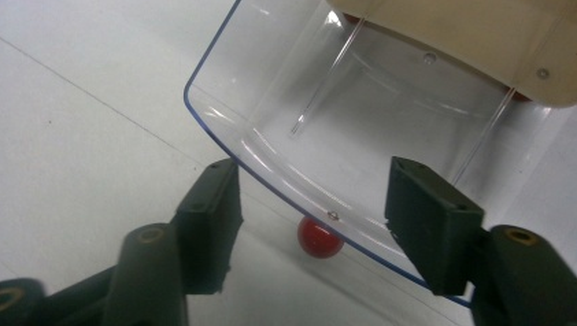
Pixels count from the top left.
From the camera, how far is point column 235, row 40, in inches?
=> 6.8in.
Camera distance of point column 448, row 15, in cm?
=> 14.4cm.
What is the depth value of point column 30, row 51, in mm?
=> 181mm.
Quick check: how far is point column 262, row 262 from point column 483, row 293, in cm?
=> 9.2cm.
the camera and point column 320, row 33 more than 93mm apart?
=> Yes.
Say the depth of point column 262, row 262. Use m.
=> 0.136m.
